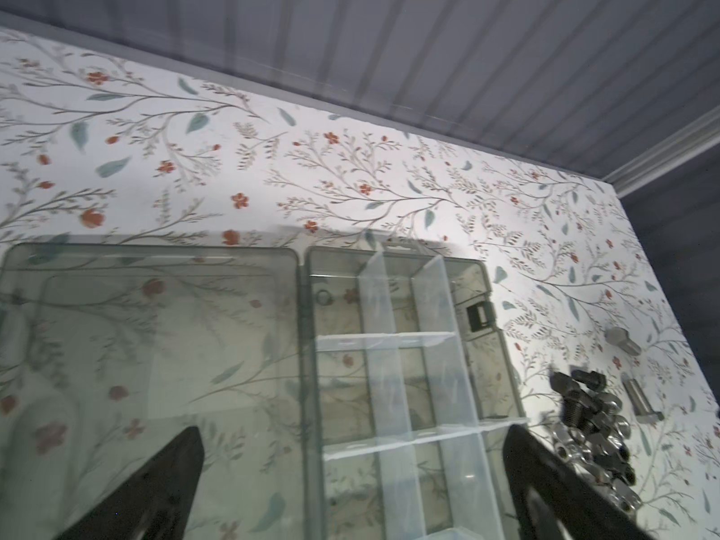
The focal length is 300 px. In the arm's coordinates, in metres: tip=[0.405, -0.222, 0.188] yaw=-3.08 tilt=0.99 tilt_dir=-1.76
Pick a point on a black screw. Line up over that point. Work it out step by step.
Black screw: pixel (593, 379)
Spot straight below the gripper: (271, 441)
Offset right in the picture ≈ 0.381 m
Offset up in the picture ≈ 0.060 m
Picture right, in the arm's axes = (cos(yaw), sin(yaw)) = (cos(-3.08), sin(-3.08)) = (-0.998, -0.062)
Picture up, in the arm's axes = (-sin(yaw), cos(yaw)) = (0.062, -0.998)
Move = offset right × picture right + offset up × picture up = 0.381 × (-0.998, -0.062) + 0.060 × (0.062, -0.998) = (-0.377, -0.084) m
Target = tip + move = (0.405, -0.222) + (-0.377, -0.084) = (0.028, -0.306) m
Distance to move = √((-0.377)² + (-0.084)²) = 0.386 m
Already lined up (within 0.02 m)? 0.386 ≥ 0.02, so no
